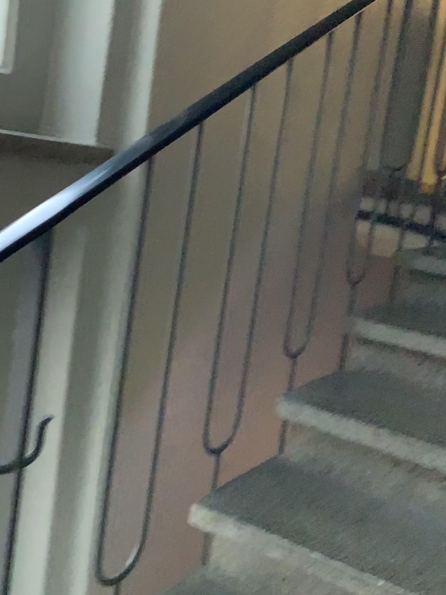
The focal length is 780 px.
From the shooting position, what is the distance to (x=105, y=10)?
1.65 metres

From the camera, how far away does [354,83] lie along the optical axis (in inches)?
110

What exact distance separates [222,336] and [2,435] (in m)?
0.98

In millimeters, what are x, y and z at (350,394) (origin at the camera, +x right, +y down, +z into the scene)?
(319, 242, 1970)

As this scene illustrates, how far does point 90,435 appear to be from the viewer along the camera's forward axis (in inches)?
59.3

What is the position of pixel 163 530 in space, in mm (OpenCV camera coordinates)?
(-166, 654, 2246)

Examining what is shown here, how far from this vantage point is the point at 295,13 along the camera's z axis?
2344mm

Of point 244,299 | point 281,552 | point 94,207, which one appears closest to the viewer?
point 281,552

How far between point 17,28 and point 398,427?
47.4 inches

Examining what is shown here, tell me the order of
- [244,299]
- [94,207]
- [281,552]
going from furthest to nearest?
[244,299] > [94,207] > [281,552]

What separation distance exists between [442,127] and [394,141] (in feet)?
3.55

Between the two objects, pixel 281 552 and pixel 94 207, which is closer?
pixel 281 552

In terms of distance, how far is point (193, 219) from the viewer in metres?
2.00

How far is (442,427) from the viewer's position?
5.92 feet

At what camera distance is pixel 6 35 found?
161 cm

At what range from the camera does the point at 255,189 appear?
2.25 m

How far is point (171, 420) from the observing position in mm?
2150

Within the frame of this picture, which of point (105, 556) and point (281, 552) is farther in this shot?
point (105, 556)

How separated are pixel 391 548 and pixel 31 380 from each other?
0.77m

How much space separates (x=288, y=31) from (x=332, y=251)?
3.36 ft

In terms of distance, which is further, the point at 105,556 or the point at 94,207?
the point at 105,556

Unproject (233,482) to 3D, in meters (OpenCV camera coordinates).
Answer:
(0.02, 0.41, 1.76)

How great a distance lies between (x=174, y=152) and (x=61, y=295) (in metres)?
0.44
